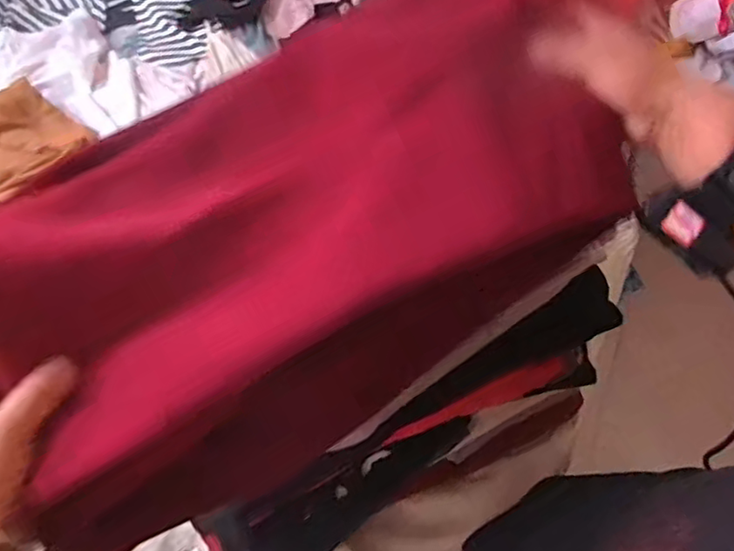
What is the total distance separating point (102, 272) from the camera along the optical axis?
1.410 feet

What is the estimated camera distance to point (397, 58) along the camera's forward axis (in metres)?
0.42

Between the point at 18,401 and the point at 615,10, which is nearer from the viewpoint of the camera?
the point at 18,401

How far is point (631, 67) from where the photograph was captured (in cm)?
38.9

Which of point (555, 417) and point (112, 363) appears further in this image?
point (555, 417)

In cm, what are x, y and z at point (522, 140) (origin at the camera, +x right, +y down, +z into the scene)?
(11.4, -9.9, 43.0)

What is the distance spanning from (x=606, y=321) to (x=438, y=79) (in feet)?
1.30

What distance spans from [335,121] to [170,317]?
0.598ft

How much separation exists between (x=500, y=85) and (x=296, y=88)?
148mm

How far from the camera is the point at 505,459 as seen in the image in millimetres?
847

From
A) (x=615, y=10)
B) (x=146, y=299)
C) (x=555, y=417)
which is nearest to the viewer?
(x=146, y=299)

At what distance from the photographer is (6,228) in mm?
402

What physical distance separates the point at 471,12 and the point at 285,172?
0.18 m

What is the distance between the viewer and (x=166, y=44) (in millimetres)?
1150

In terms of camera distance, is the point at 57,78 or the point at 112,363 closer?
the point at 112,363

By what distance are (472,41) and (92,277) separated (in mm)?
303

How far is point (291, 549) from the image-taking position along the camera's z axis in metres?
0.76

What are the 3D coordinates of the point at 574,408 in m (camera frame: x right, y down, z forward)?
(0.309, 0.198, 0.882)

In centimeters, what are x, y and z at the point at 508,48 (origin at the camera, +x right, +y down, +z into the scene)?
(10.0, -16.1, 41.5)

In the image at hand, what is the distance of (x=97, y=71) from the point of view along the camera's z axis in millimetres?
1137

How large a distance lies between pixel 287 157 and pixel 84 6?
3.444ft

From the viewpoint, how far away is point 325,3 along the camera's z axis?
1173mm

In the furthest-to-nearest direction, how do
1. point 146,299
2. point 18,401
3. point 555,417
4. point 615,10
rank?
point 615,10 > point 555,417 > point 146,299 > point 18,401
